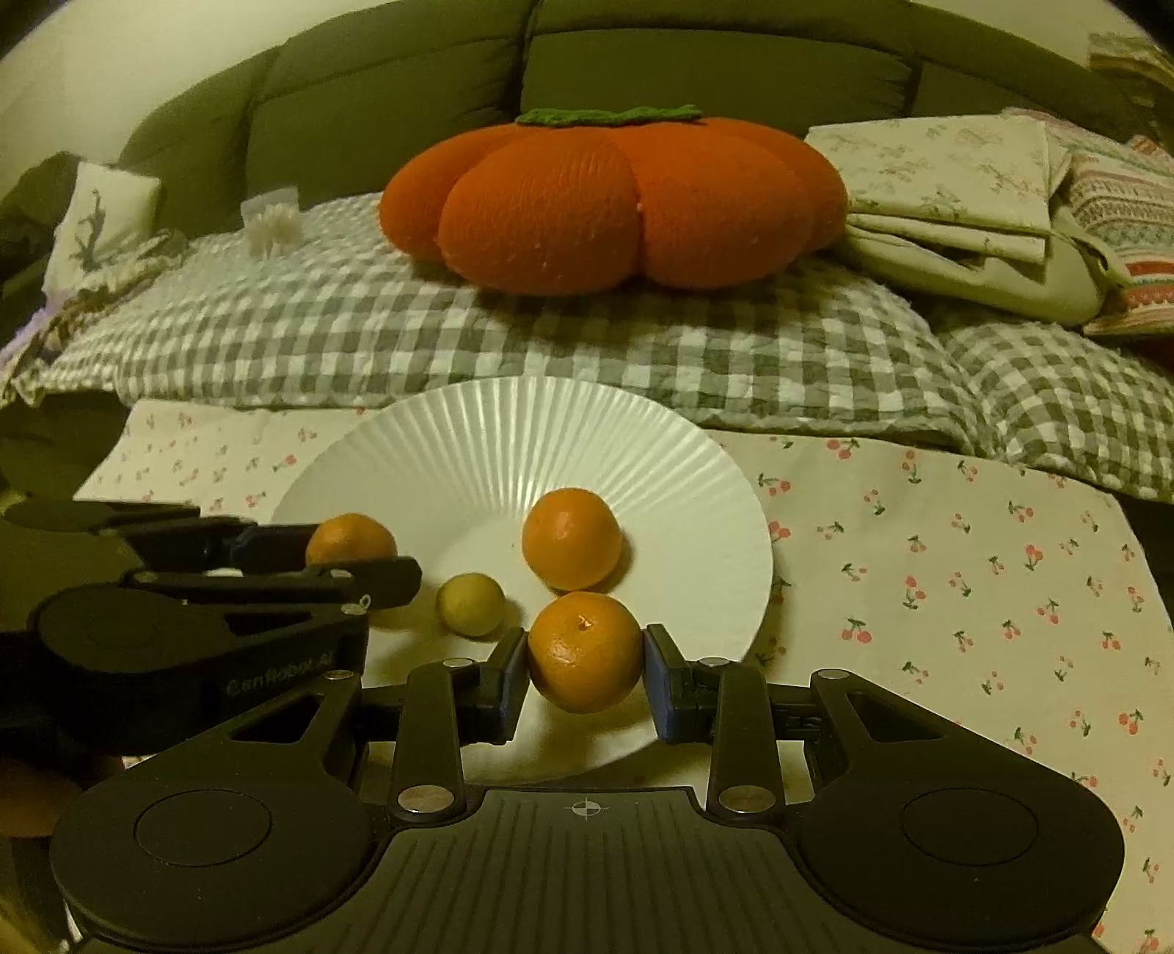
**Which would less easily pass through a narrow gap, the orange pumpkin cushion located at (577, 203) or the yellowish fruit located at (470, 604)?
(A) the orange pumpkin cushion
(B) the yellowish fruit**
(A)

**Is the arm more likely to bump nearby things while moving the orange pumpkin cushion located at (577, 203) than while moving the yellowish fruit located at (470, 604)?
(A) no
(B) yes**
(B)

